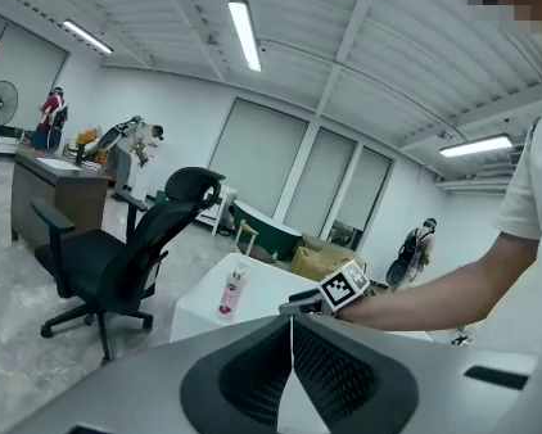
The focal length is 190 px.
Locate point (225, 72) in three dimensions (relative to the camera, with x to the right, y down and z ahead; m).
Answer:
(-0.876, -2.632, 3.101)

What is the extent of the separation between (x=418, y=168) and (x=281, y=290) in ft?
12.90

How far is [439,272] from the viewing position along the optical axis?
288.0 centimetres

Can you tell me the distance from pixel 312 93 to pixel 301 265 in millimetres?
2818

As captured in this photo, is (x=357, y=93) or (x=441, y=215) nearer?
(x=357, y=93)

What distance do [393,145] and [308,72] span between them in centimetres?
204.2

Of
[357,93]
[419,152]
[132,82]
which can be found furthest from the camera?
[132,82]

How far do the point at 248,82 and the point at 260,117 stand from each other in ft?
2.22

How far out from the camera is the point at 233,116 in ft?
11.55

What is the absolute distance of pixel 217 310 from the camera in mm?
721

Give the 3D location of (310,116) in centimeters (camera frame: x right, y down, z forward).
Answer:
(70.7, -191.5, 340.1)

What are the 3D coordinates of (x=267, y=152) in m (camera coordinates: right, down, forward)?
(-0.072, -1.219, 3.570)

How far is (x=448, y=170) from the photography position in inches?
115.37

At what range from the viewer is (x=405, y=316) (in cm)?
26.8

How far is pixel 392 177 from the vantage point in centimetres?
335.5

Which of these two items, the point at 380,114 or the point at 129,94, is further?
the point at 129,94

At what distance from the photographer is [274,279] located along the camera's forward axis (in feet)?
3.91

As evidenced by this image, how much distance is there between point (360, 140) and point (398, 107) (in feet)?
3.64

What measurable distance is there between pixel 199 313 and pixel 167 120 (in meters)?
4.08

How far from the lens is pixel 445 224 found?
312.6 cm

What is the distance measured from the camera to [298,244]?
3064mm

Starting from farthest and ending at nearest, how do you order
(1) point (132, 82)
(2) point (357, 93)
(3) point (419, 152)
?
(1) point (132, 82) → (3) point (419, 152) → (2) point (357, 93)
